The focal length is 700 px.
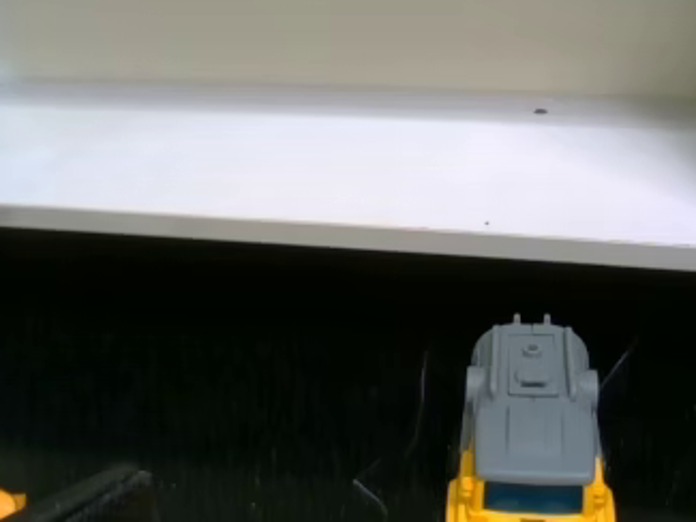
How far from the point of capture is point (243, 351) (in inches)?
15.58

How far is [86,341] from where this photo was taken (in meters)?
0.420

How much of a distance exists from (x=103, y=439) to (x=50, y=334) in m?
0.110

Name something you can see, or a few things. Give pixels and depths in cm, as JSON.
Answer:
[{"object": "yellow truck", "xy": [527, 484], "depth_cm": 21.0}, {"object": "black mat", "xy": [210, 394], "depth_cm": 36.6}, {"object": "shelf", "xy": [318, 167], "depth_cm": 37.3}]

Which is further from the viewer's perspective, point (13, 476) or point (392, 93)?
point (392, 93)

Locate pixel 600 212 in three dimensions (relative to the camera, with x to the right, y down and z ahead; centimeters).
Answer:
(11.6, -2.2, 30.7)

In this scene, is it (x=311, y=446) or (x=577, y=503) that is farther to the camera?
(x=311, y=446)

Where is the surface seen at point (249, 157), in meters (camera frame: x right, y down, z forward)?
(-0.051, -0.055, 0.391)

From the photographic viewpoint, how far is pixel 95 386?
0.382 metres

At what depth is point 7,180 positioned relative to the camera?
15.26 inches

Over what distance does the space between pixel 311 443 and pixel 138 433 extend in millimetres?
85

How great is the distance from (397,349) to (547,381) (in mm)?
154

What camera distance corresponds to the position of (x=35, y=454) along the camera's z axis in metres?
0.340

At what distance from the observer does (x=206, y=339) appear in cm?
41.0

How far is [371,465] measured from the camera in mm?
309

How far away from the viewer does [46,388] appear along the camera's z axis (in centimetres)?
38.5

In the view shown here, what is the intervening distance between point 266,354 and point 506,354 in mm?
174
